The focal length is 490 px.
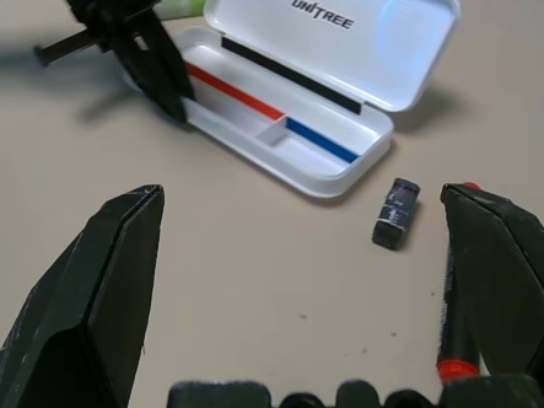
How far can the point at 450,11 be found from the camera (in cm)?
30.5

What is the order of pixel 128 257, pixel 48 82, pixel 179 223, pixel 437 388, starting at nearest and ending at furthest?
pixel 128 257, pixel 437 388, pixel 179 223, pixel 48 82

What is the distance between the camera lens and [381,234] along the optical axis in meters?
0.269

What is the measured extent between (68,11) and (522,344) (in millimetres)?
458

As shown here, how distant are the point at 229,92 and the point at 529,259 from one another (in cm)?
29.8

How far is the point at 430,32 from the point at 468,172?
0.096 meters

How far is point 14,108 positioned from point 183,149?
0.427 ft

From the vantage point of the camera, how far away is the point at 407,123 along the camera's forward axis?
346mm

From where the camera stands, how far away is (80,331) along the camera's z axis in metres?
0.076

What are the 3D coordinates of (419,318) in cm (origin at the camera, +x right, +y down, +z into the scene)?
(7.3, 5.7, 24.5)

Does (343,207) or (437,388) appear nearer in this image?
(437,388)

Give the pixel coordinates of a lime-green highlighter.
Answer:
[186,0]

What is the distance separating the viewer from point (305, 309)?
0.245 meters

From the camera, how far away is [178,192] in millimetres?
289

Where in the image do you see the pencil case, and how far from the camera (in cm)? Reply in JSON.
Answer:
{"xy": [303, 87], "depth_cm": 36.0}

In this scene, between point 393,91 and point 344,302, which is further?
point 393,91

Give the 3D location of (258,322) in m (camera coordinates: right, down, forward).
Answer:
(-0.007, 0.057, 0.239)

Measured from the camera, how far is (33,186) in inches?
11.36

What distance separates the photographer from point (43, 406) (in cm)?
7.1

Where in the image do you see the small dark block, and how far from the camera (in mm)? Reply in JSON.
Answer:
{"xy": [397, 213], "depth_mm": 271}
